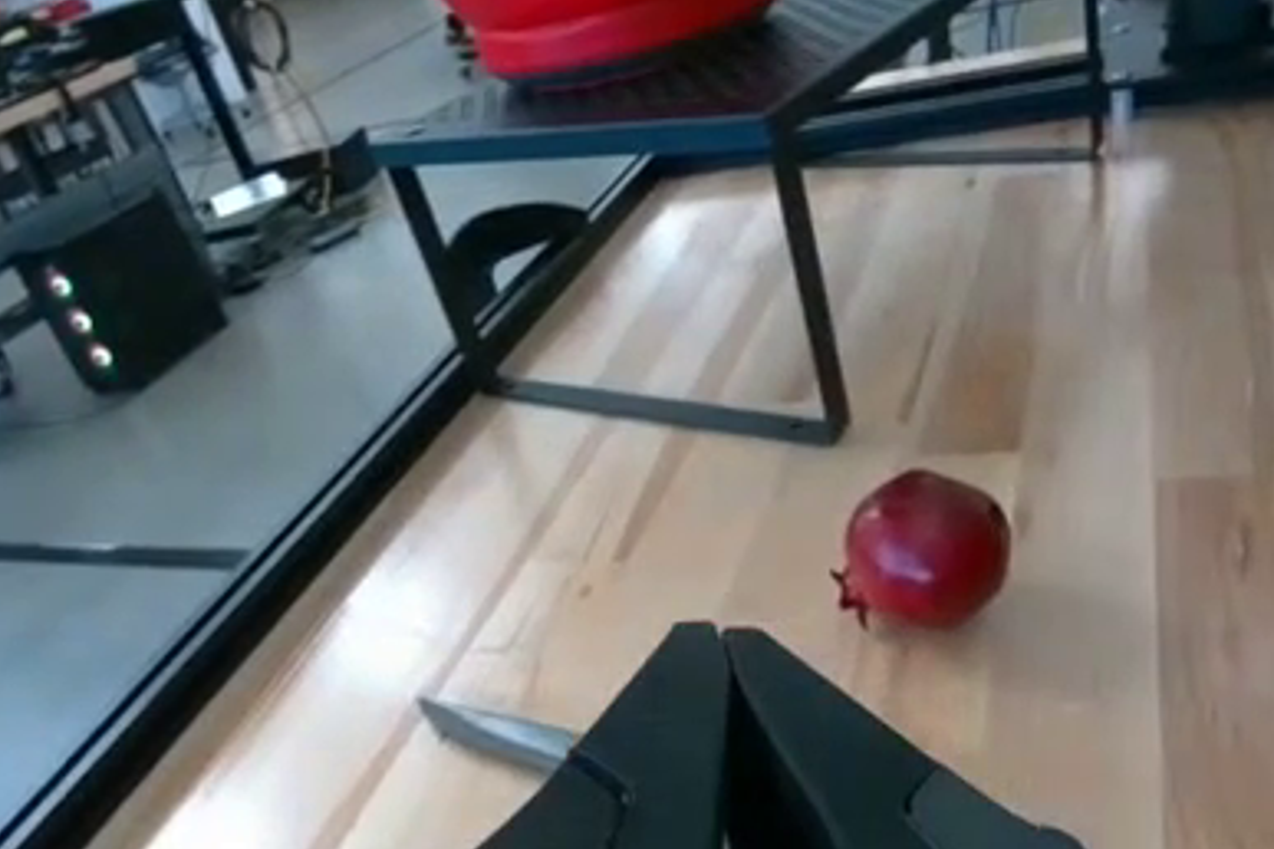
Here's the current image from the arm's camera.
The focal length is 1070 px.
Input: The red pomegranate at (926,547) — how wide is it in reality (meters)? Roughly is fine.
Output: approx. 0.05 meters
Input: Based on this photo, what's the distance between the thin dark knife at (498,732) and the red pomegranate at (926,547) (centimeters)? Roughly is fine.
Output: approx. 14 centimeters
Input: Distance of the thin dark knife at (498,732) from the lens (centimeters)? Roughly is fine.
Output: approx. 34 centimeters
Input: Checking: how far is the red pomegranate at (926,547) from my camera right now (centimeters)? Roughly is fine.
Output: approx. 31 centimeters
